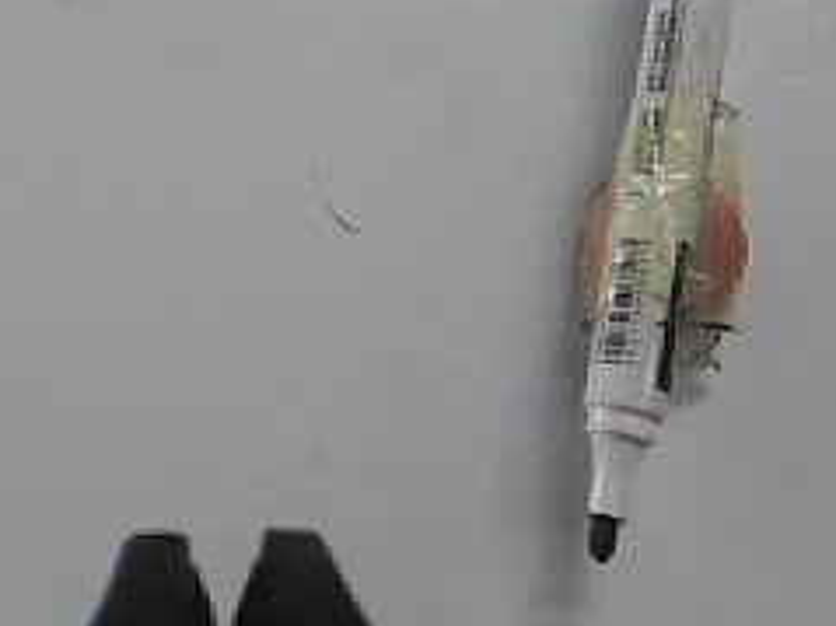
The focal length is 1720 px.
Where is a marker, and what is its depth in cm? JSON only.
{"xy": [659, 176], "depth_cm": 32.1}
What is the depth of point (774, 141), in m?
0.350
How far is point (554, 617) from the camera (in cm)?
32.0
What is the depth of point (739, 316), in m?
0.338
